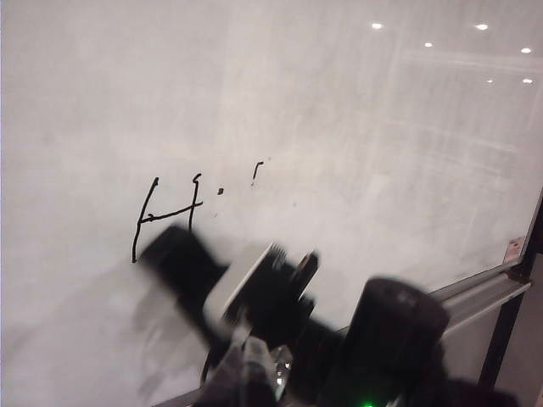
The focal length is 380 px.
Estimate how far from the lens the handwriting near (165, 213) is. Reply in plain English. It's roughly 356 mm from the lens.
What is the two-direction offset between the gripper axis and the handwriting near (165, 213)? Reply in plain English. The sideways and vertical offset from the gripper's axis to the handwriting near (165, 213) is 97 mm left and 100 mm down.
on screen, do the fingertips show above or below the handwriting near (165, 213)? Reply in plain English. In the picture, the fingertips are below the handwriting near (165, 213).
